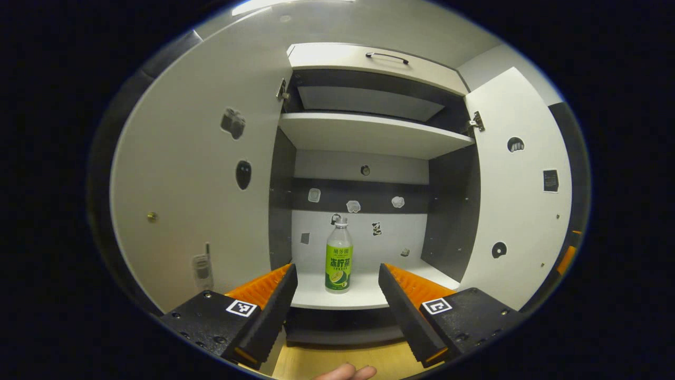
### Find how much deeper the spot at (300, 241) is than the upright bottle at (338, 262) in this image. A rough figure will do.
By about 180mm.

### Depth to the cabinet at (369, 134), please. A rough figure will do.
Maybe 375mm.

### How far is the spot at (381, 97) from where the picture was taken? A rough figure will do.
Close to 423mm.

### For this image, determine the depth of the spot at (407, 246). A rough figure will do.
Approximately 533mm.

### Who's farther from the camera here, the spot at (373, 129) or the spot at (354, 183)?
The spot at (354, 183), I'd say.

